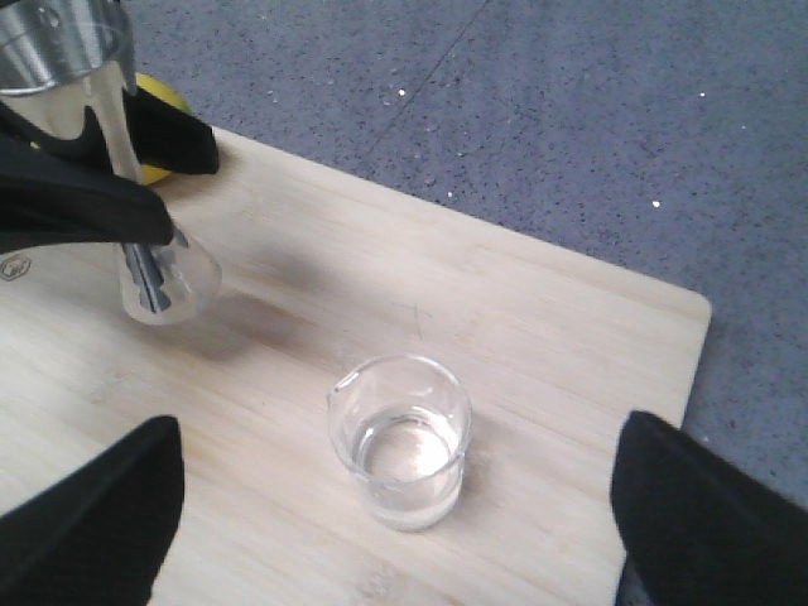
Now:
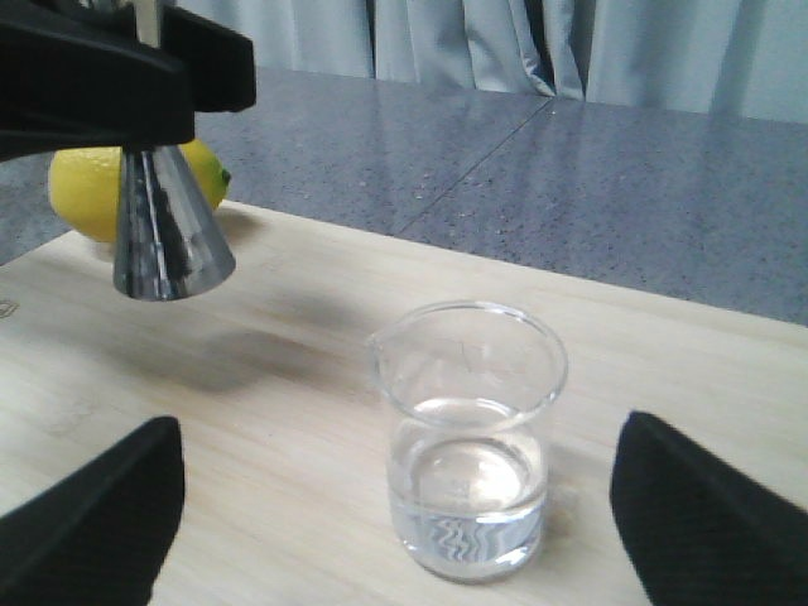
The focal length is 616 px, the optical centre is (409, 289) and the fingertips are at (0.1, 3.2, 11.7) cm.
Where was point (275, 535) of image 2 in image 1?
[272, 492]
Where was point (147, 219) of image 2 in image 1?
[138, 270]
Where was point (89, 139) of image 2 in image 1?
[79, 237]
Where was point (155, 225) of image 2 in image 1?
[144, 270]
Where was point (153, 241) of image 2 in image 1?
[145, 283]
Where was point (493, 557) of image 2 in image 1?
[424, 513]
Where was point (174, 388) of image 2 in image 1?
[181, 356]
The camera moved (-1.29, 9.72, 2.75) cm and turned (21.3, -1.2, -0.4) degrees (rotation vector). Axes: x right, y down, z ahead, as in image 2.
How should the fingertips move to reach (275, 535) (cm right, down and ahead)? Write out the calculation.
In image 1: (272, 492)
Lens distortion: small
Without the rotation = (272, 492) rotated by (-21.3, 1.2, 0.4) degrees = (253, 794)
Disparity in y = 794 - 535 = 259 px
Pixels from centre = 794 - 289 = 505 px
Depth = (focal length · move down - pixels from centre · move ahead) / disparity = (616 · 9.72 - 505 · 2.75) / 259 = (5987.52 - 1388.75) / 259 = 4598.77 / 259 = 17.8 cm
Right of the camera = (x - centre x) · depth / focal length = (275 - 409) · 17.8 / 616 = -3.9 cm
Down from the camera = (y - centre y) · depth / focal length = (535 - 289) · 17.8 / 616 = 7.1 cm
Offset = (right, down, depth) - fingertips = (-3.9, 7.1, 17.8) - (0.1, 3.2, 11.7) = (-4.0, 3.9, 6.1) cm
Would the fingertips close on that exact spot? no
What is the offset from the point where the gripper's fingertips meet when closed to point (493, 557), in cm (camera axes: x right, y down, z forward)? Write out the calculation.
In image 1: (424, 513)
Lens distortion: small
Without the rotation = (424, 513) rotated by (-21.3, 1.2, 0.4) degrees = (440, 830)
Disparity in y = 830 - 557 = 273 px
Pixels from centre = 830 - 289 = 541 px
Depth = (focal length · move down - pixels from centre · move ahead) / disparity = (616 · 9.72 - 541 · 2.75) / 273 = (5987.52 - 1487.75) / 273 = 4499.77 / 273 = 16.5 cm
Right of the camera = (x - centre x) · depth / focal length = (493 - 409) · 16.5 / 616 = 2.2 cm
Down from the camera = (y - centre y) · depth / focal length = (557 - 289) · 16.5 / 616 = 7.2 cm
Offset = (right, down, depth) - fingertips = (2.2, 7.2, 16.5) - (0.1, 3.2, 11.7) = (2.1, 4.0, 4.8) cm
Would the fingertips close on that exact spot? no
